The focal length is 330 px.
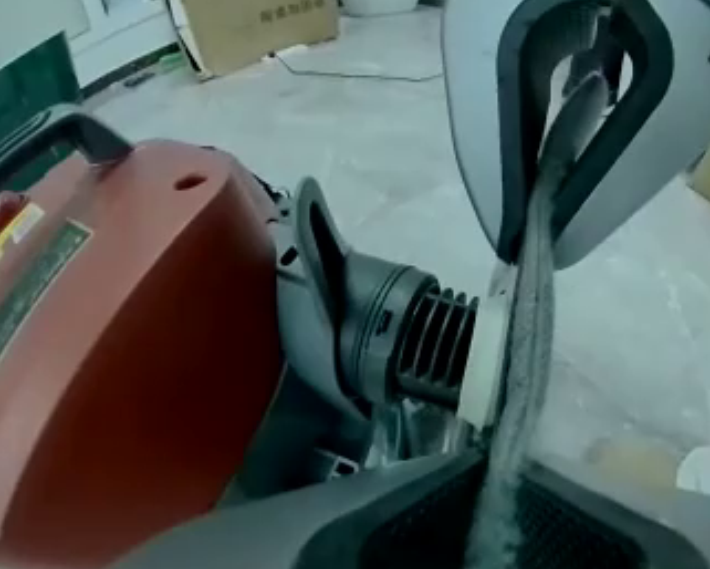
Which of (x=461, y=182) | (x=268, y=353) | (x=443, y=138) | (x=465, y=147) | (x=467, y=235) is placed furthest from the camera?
(x=443, y=138)

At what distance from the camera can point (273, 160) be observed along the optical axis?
95.4 cm

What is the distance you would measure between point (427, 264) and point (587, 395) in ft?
1.209

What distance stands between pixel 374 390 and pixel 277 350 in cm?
3.9

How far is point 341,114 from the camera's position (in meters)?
1.073

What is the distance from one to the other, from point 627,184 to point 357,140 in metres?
0.957

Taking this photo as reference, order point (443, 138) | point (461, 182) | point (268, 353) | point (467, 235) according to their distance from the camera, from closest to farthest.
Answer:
point (268, 353), point (467, 235), point (461, 182), point (443, 138)

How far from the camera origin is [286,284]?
128 mm

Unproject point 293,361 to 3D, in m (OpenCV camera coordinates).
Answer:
(-0.023, 0.028, 0.128)

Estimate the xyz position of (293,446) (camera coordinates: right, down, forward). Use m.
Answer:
(-0.028, 0.064, 0.134)

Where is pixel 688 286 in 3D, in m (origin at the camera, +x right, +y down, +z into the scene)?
(0.661, 0.002, 0.448)

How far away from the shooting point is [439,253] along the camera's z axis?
63.6cm

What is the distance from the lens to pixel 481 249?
24.50 inches

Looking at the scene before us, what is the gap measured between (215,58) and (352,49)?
66.4cm

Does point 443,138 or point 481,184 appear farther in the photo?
point 443,138

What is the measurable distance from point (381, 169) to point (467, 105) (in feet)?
2.574

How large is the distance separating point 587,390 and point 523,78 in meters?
0.506

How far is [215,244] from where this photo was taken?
0.107 meters

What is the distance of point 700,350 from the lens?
37.3cm

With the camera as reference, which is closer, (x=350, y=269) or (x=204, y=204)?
(x=204, y=204)

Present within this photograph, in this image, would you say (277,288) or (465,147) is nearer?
(465,147)

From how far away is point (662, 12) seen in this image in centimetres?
4.6

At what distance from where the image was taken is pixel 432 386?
0.367 feet
